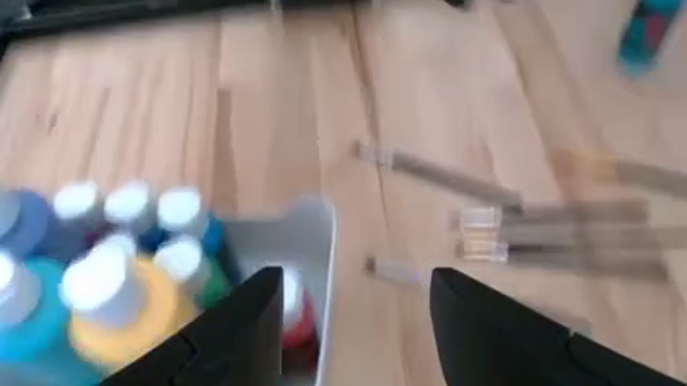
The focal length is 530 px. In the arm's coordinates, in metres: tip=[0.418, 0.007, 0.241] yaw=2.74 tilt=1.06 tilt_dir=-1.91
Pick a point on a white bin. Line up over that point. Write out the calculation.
White bin: pixel (305, 240)
Where the gripper would land: below the picture
Offset right in the picture ≈ -0.039 m
Offset up in the picture ≈ 0.157 m
Picture right, in the arm's axes = (cos(yaw), sin(yaw)) = (cos(2.74), sin(2.74)) = (-0.920, 0.391)
Picture up, in the arm's axes = (-sin(yaw), cos(yaw)) = (-0.391, -0.920)
Move = offset right · picture right + offset up · picture up = -0.039 · (-0.920, 0.391) + 0.157 · (-0.391, -0.920) = (-0.026, -0.160) m
Goal = tip + move = (0.418, 0.007) + (-0.026, -0.160) = (0.392, -0.153) m
Distance to move = √((-0.026)² + (-0.160)²) = 0.162 m
Lined up to begin with (within 0.02 m)? 0.162 ≥ 0.02, so no
